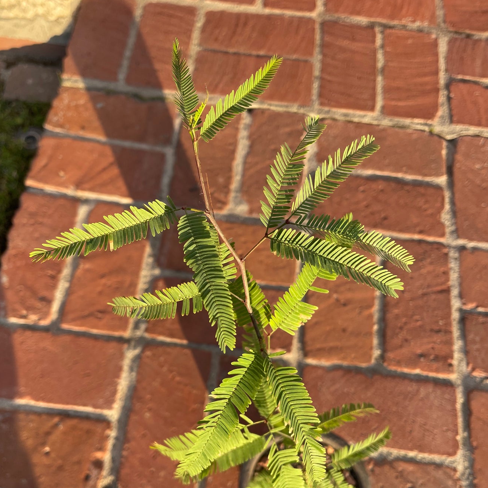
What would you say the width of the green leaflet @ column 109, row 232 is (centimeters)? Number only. 2
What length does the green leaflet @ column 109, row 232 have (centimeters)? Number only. 11
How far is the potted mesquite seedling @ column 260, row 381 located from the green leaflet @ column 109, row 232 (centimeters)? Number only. 16
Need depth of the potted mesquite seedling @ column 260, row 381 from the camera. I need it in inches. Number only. 21
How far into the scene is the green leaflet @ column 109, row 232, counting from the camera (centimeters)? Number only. 49
